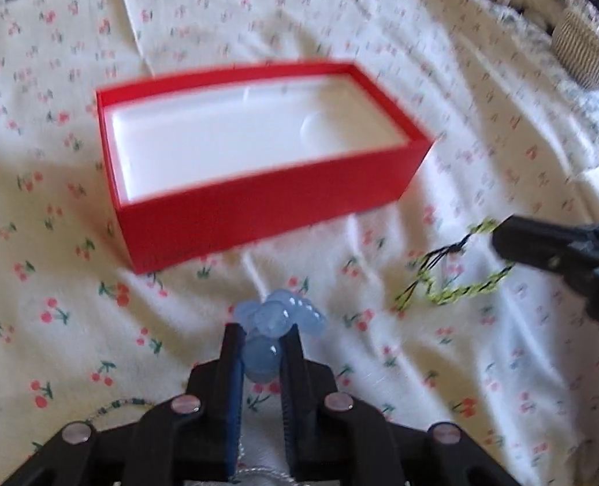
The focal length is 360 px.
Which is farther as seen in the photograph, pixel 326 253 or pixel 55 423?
pixel 326 253

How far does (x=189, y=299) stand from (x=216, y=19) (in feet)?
0.95

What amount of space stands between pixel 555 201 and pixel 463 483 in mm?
326

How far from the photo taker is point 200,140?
179 millimetres

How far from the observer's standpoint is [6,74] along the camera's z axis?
0.681 feet

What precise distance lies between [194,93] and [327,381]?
0.584ft

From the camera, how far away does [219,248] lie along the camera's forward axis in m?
0.18

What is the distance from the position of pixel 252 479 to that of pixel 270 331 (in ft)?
0.29

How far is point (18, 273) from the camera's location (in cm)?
14.6

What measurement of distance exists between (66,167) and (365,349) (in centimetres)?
21.2

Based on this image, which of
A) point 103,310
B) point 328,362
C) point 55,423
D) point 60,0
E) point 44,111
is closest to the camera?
point 55,423

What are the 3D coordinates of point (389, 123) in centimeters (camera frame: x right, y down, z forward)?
(6.1, -7.9, 22.2)

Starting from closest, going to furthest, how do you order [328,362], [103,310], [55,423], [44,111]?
[55,423] → [103,310] → [328,362] → [44,111]

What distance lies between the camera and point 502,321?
20.2cm

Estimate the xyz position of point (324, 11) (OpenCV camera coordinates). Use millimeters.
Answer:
(38, -274, 358)

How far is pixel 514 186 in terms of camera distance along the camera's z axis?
29.8 cm

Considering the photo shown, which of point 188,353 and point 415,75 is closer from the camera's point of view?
point 188,353

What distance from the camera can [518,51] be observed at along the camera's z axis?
0.41 meters

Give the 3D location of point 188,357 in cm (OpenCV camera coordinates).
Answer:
(-5.3, 5.6, 16.0)

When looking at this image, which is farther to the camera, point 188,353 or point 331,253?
point 331,253

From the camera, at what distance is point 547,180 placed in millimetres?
290

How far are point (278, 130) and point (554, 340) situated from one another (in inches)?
10.09

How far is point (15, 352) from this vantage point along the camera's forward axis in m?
0.13
